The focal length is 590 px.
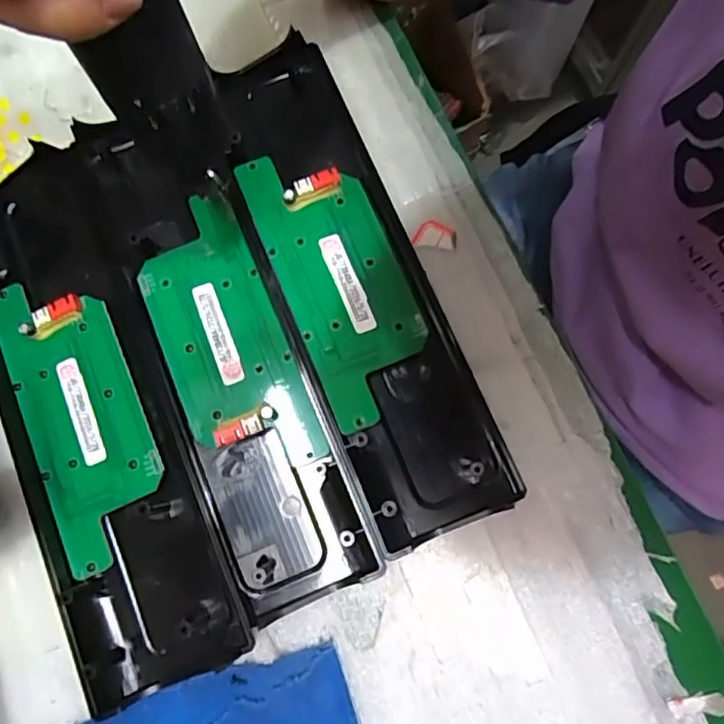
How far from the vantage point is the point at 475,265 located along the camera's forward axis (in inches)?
11.28

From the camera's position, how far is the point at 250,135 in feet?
1.015

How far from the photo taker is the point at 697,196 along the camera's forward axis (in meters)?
0.267

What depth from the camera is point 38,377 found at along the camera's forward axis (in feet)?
0.881

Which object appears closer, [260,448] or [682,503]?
[260,448]

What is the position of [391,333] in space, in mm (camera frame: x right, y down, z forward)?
(13, -13, 266)

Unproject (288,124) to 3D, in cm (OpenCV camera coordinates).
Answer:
(-4.0, -12.7, 31.3)

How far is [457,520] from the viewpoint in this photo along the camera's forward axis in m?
0.254

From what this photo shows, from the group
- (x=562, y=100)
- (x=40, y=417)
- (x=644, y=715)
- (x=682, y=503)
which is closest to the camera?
(x=644, y=715)

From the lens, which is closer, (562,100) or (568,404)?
(568,404)

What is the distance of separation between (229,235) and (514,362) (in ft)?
0.481

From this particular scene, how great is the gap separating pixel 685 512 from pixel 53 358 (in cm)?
41.6

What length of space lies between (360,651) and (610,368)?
250 millimetres

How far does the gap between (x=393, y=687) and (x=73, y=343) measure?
0.207m

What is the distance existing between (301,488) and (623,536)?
14.5cm

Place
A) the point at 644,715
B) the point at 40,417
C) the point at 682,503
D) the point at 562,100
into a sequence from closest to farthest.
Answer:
the point at 644,715, the point at 40,417, the point at 682,503, the point at 562,100

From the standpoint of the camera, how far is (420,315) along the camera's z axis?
268 mm

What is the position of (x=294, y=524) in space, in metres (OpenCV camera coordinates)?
(-0.030, 0.073, 0.263)

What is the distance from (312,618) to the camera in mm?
259

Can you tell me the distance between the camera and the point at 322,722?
9.47 inches

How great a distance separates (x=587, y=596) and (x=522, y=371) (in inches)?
3.99

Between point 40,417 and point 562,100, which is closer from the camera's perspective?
point 40,417

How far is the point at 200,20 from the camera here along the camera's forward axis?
30.1cm
